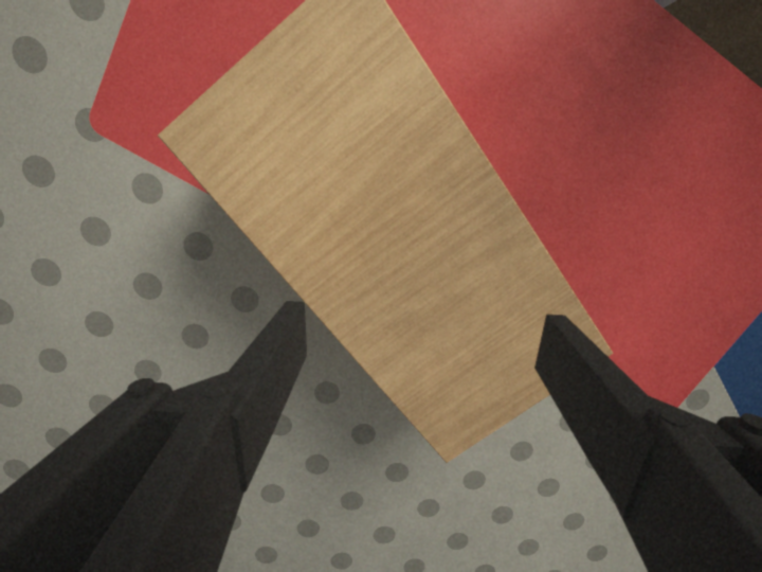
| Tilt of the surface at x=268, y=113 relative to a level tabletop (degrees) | 0° |
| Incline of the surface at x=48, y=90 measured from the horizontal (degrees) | 0° |
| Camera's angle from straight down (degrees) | 16° |
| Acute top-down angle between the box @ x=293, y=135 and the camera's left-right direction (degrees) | 52° |
